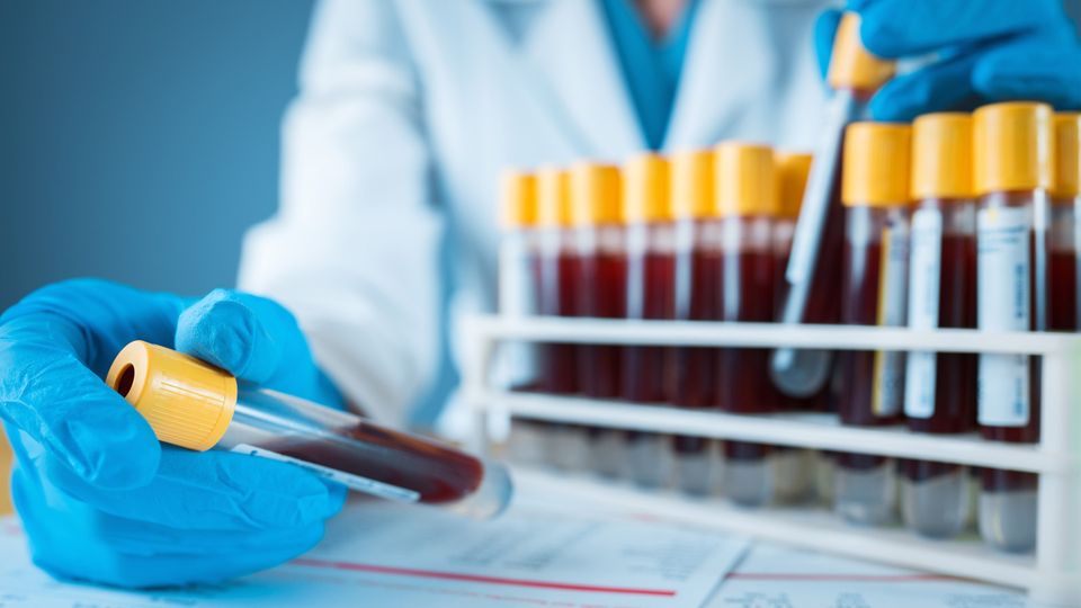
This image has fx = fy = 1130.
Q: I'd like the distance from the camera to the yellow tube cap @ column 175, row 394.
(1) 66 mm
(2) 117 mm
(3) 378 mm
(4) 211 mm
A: 4
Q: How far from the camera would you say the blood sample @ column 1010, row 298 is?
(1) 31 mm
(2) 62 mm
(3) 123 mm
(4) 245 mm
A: 4
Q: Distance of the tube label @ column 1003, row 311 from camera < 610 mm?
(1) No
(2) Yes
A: 2
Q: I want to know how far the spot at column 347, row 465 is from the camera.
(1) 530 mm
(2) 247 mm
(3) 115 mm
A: 2
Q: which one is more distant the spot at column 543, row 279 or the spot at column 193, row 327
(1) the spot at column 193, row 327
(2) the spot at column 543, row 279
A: 2
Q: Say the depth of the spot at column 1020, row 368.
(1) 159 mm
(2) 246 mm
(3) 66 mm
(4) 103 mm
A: 2
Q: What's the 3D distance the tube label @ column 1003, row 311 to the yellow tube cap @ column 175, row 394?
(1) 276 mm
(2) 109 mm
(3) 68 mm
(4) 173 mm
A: 4
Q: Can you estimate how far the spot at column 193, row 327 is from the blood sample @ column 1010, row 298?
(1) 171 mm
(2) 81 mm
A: 1
